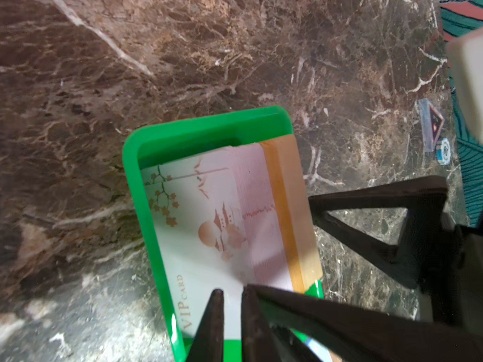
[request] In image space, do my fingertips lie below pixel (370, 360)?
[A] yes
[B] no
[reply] [B]
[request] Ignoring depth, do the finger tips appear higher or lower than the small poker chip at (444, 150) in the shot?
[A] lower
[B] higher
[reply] [A]
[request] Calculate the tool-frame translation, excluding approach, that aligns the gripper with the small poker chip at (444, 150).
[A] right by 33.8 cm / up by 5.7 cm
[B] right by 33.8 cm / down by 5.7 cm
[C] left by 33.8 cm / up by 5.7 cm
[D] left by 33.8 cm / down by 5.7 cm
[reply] [B]
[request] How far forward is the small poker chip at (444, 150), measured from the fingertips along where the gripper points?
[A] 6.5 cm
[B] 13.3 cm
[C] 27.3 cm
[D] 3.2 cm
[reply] [C]
